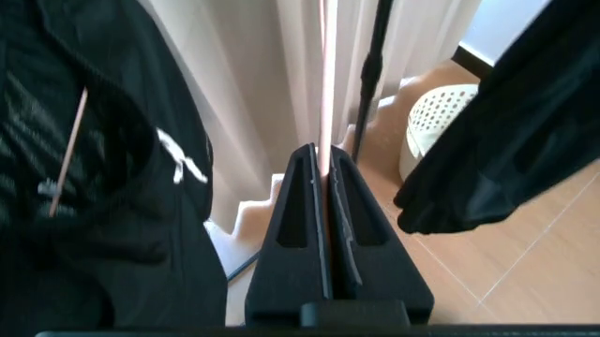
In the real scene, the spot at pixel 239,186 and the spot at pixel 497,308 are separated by 39 inches, point to point.
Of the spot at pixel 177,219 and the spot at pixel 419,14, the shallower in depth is the spot at pixel 177,219.
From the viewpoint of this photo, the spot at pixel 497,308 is 41 inches away.
